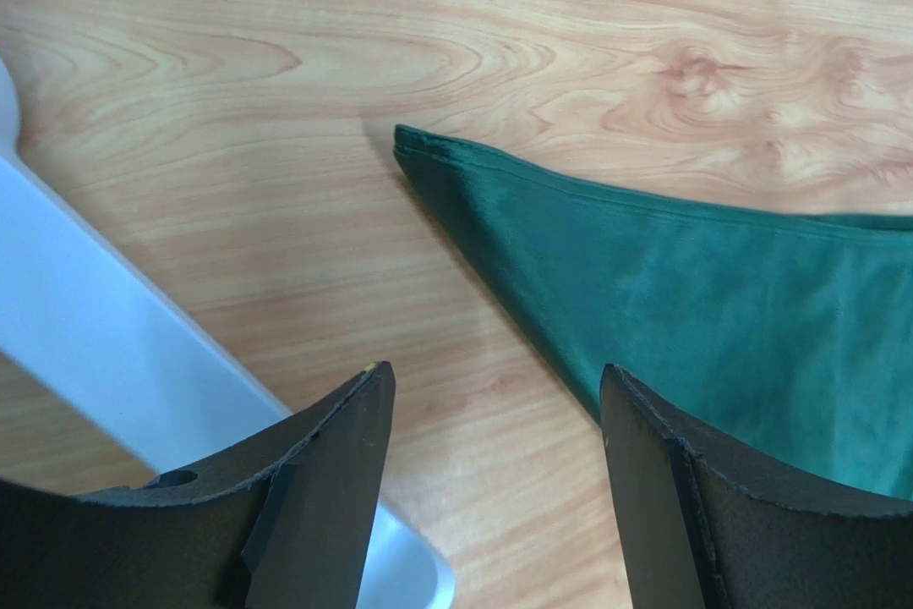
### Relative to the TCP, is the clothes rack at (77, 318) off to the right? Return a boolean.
false

